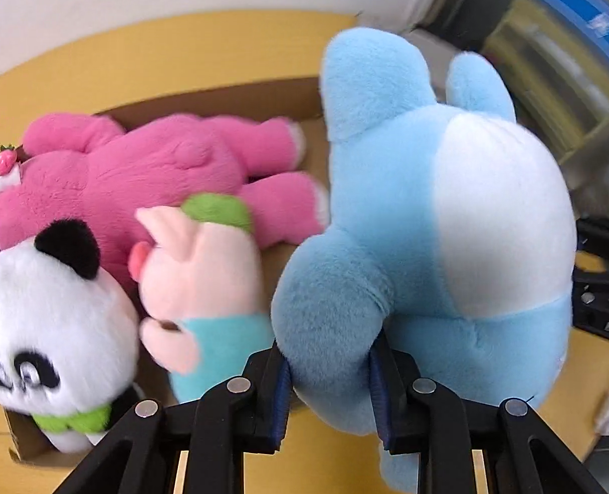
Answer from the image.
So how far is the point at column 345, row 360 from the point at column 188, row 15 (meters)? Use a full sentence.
The distance of the point at column 345, row 360 from the point at column 188, row 15 is about 0.817 meters.
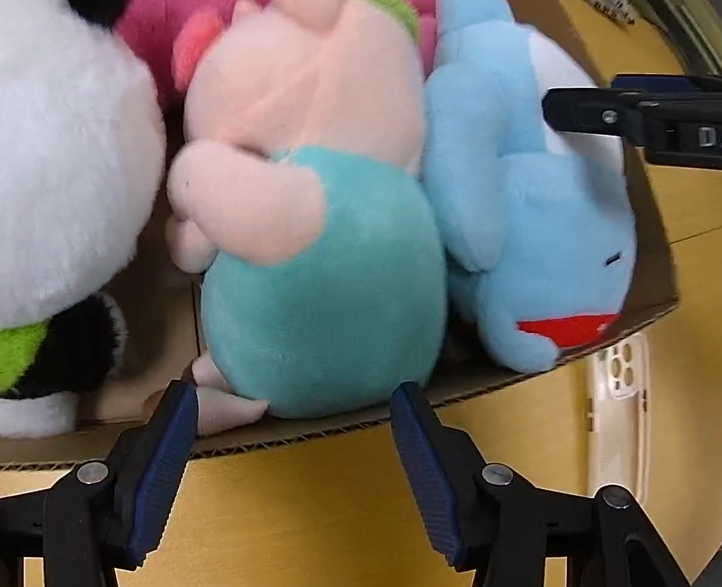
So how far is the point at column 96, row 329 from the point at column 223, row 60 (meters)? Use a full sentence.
The distance of the point at column 96, row 329 from the point at column 223, row 60 is about 0.108 meters.
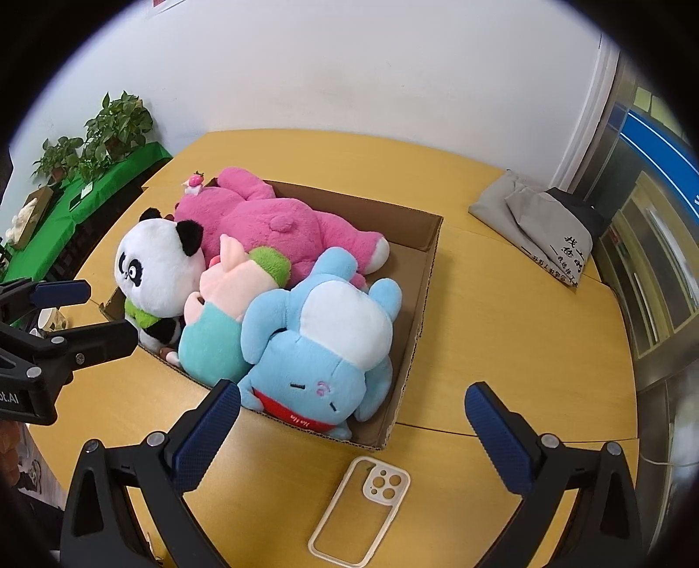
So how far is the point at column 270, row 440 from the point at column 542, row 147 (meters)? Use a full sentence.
The distance of the point at column 270, row 440 from the point at column 542, row 147 is about 1.003 meters.
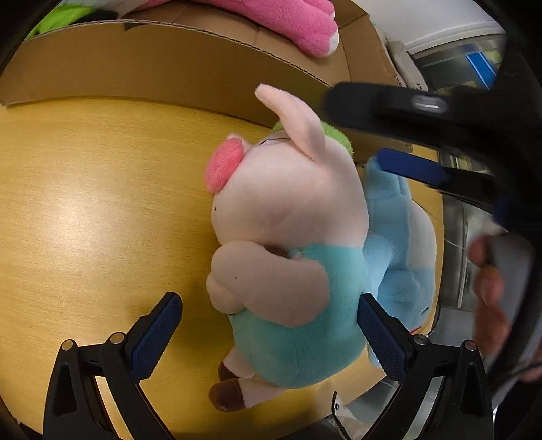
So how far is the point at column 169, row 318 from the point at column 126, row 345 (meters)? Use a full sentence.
The distance of the point at column 169, row 318 from the point at column 126, row 345 is about 0.031 meters.
